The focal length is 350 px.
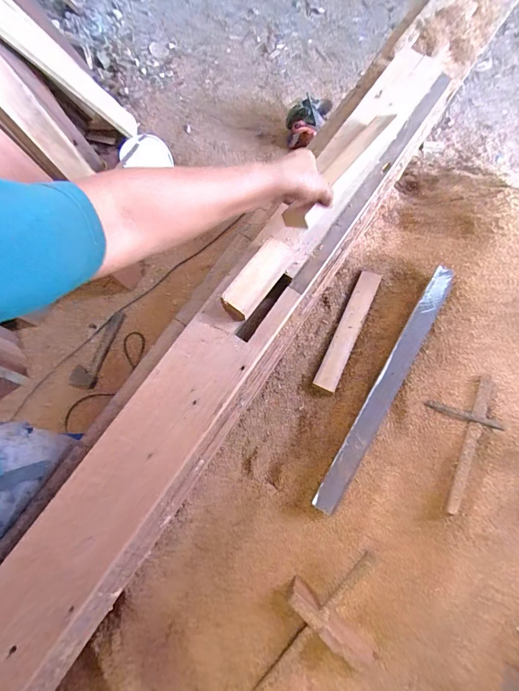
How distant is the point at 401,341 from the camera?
2.533ft

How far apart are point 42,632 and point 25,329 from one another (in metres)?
1.23

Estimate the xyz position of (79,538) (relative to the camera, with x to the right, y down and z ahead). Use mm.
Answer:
(-266, 284, 519)

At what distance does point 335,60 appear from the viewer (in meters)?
1.69

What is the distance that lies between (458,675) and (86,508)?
2.588 ft

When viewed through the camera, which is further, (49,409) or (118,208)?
(49,409)

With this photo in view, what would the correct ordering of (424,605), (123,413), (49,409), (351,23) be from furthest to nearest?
(351,23), (49,409), (424,605), (123,413)

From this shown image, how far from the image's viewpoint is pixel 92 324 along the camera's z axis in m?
1.41

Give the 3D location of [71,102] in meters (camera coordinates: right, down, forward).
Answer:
(-0.752, -0.974, 1.409)

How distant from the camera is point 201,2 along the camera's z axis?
1720 millimetres

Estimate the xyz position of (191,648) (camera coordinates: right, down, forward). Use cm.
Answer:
(-14.6, 65.0, 75.4)

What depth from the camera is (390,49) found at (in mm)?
806

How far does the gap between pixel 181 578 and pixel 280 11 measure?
240.5 cm

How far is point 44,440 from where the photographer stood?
62.8 cm

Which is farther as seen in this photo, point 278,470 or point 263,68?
point 263,68

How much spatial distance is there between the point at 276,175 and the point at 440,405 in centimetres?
59.0

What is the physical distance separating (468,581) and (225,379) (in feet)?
2.11

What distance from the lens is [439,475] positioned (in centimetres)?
72.5

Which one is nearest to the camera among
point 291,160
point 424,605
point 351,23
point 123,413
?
point 291,160

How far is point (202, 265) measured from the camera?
4.732 feet

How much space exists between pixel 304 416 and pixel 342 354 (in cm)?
16.9

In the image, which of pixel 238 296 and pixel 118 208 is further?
pixel 238 296

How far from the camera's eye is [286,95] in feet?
5.32
